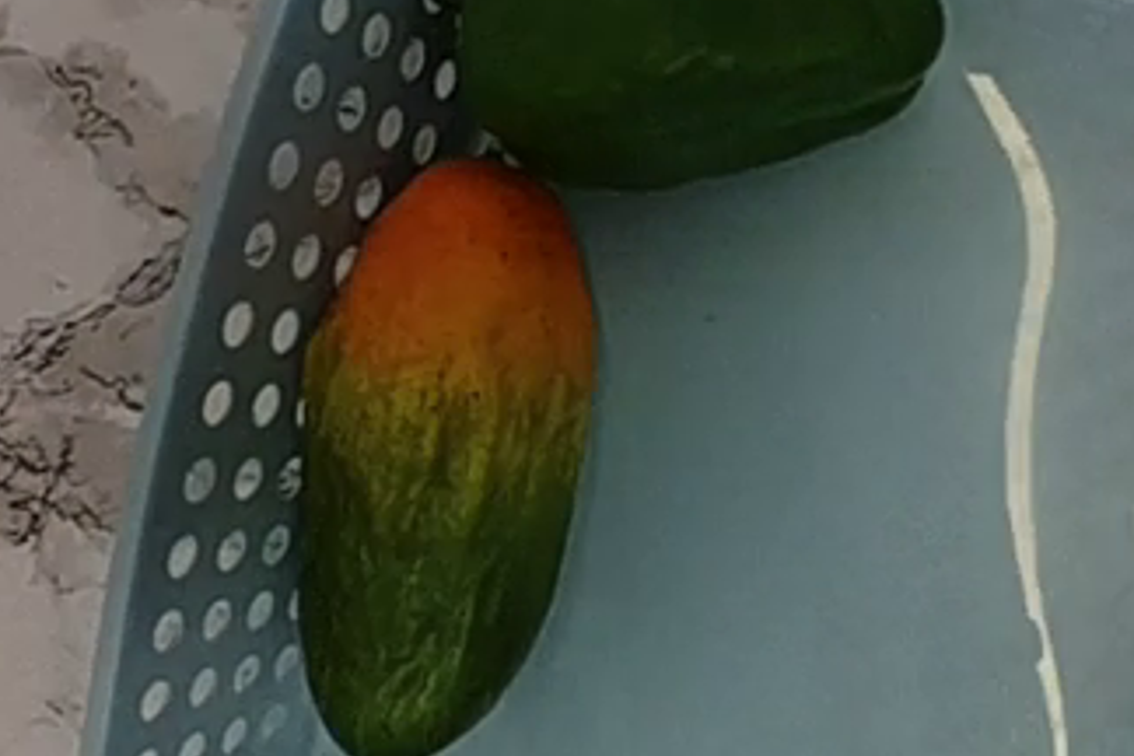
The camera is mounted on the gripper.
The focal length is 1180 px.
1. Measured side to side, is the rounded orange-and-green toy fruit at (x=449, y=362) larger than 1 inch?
Yes
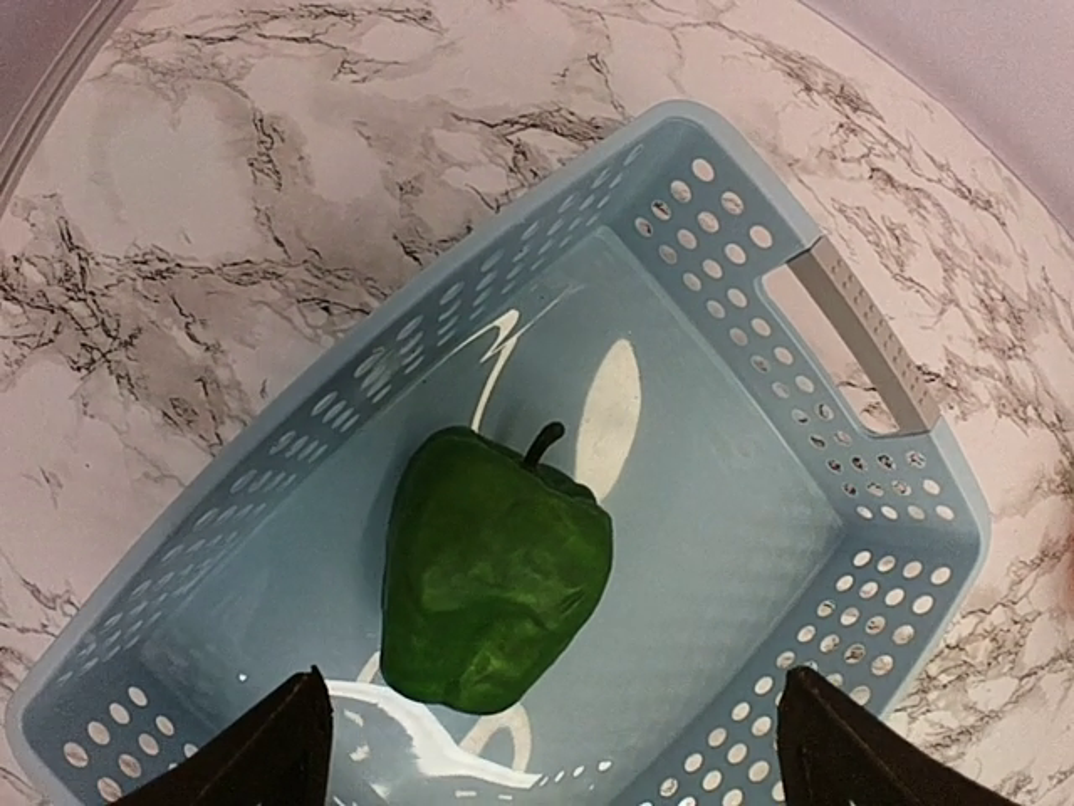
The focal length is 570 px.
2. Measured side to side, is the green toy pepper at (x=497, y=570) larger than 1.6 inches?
Yes
